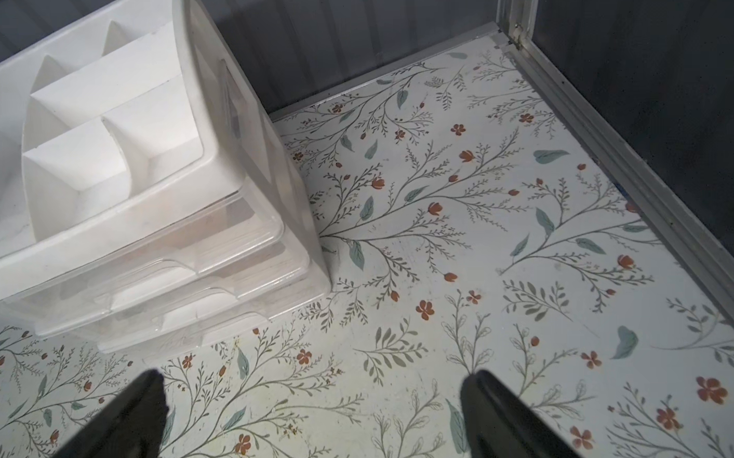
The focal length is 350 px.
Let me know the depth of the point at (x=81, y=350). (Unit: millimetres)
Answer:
412 mm.
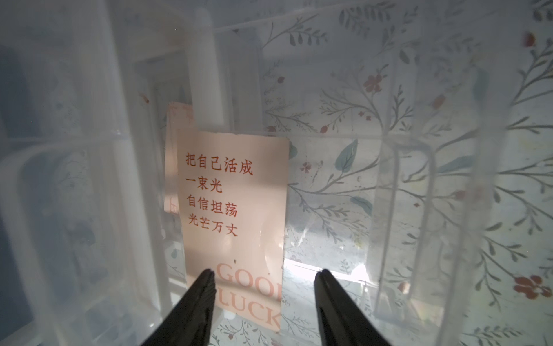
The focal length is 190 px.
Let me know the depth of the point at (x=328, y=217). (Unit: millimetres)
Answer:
197 mm.
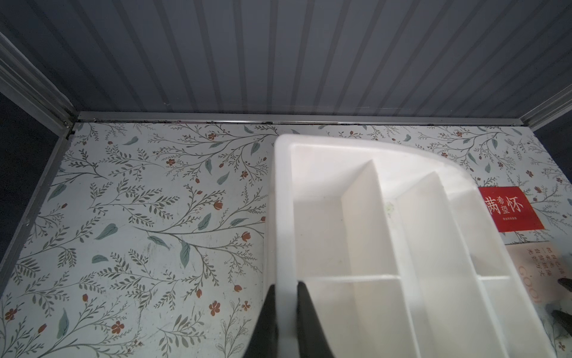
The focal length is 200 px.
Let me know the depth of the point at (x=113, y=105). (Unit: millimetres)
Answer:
439 mm.
